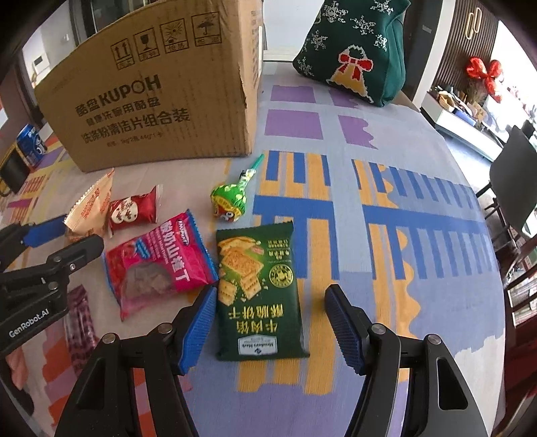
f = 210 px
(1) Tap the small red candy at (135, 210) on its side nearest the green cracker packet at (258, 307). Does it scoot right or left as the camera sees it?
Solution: Left.
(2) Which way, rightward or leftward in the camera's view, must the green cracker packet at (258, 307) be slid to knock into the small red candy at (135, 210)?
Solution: Leftward.
